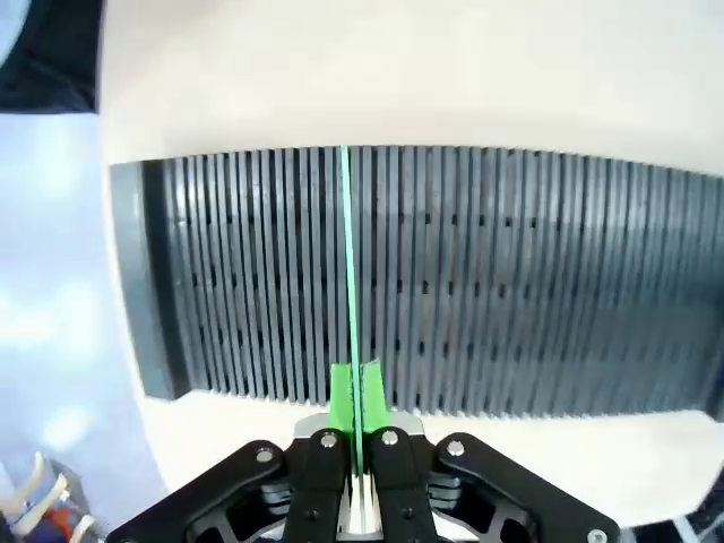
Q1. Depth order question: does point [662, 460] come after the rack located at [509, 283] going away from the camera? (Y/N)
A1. Y

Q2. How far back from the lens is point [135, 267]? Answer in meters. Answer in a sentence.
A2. In this image, the depth of point [135, 267] is roughly 0.254 m.

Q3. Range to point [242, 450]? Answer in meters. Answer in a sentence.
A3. From the lens, point [242, 450] is about 0.100 m away.

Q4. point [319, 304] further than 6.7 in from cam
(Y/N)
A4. Y

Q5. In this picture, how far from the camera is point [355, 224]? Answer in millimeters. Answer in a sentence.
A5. Point [355, 224] lies at roughly 245 mm from the camera.

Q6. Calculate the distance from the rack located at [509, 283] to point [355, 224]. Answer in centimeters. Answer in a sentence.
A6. A string stretched from the rack located at [509, 283] to point [355, 224] would measure 10.0 cm.

